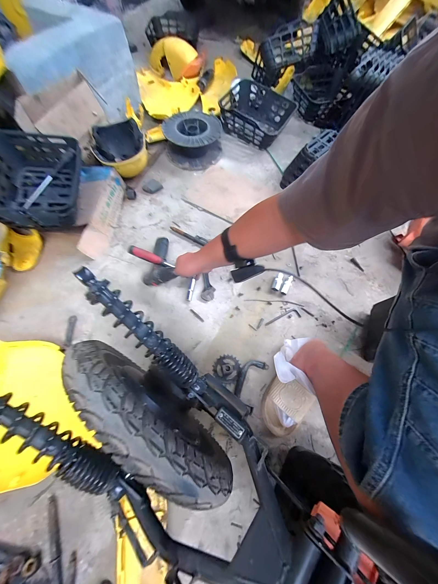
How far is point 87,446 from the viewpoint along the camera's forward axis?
0.33 metres

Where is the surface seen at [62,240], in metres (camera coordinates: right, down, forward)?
(-0.596, -0.196, 0.826)

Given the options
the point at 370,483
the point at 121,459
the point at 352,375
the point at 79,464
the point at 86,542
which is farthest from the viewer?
the point at 86,542

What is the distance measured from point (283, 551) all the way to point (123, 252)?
834mm

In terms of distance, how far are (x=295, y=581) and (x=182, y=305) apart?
0.61m

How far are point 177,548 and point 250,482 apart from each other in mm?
330

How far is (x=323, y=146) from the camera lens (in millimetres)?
840

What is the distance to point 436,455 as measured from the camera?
0.22 meters

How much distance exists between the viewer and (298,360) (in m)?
0.60

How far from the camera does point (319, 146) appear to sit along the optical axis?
0.84 meters

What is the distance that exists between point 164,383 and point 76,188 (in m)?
0.79

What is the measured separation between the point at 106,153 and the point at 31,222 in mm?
442

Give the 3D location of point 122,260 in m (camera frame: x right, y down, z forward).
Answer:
(-0.360, -0.118, 0.805)

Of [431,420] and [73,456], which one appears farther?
[73,456]

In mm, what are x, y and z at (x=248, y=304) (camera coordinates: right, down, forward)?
(101, 44, 751)

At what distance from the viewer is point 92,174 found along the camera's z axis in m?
0.83

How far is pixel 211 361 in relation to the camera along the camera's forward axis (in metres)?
0.67

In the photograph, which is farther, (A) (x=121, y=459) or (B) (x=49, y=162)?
(B) (x=49, y=162)

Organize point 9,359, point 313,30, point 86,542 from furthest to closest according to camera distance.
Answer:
point 313,30 > point 9,359 > point 86,542

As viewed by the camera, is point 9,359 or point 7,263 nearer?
point 9,359

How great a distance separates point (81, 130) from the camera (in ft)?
2.87

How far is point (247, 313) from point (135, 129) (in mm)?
853

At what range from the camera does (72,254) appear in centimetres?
79.9
